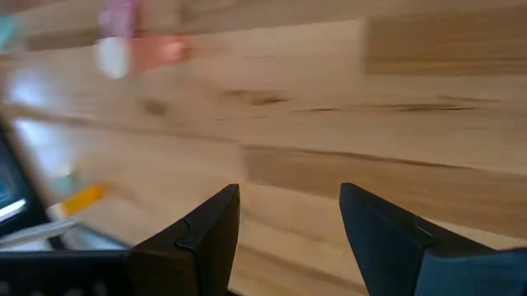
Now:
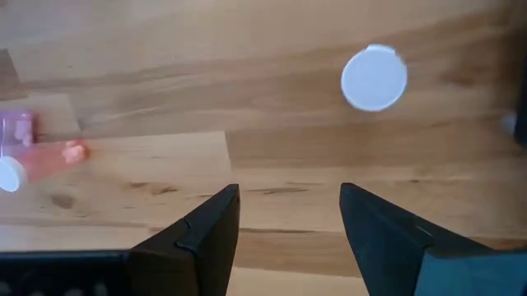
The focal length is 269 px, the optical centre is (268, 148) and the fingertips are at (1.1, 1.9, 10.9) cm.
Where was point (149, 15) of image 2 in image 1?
out of view
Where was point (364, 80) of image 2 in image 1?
out of view
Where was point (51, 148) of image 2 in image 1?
[149, 43]
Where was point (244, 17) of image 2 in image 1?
out of view
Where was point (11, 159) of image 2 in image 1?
[118, 39]
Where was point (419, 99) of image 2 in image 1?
out of view
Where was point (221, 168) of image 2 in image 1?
[347, 74]
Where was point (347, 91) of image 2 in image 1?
out of view
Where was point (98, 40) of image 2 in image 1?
out of view
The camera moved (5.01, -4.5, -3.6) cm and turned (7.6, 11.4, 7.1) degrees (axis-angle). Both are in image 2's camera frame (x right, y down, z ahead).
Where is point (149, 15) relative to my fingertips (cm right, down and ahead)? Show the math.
Match in image 1: out of view, so can't triangulate
Depth by eye ~ 19.4 cm
Right of the camera ~ -8.7 cm
Down from the camera ~ -9.8 cm
Offset = (right, down, depth) - fingertips = (-8.7, -9.8, 19.4) - (1.1, 1.9, 10.9) = (-9.8, -11.7, 8.5) cm
Between the fingers? no
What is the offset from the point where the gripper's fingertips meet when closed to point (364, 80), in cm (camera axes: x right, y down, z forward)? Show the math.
Match in image 1: out of view, so can't triangulate
Depth by eye ~ 10.8 cm
Right of the camera = (x - centre x) * depth / focal length = (364 - 268) * 10.8 / 269 = 3.9 cm
Down from the camera = (y - centre y) * depth / focal length = (80 - 148) * 10.8 / 269 = -2.7 cm
Offset = (right, down, depth) - fingertips = (3.9, -2.7, 10.8) - (1.1, 1.9, 10.9) = (2.8, -4.6, -0.1) cm
Between the fingers? no
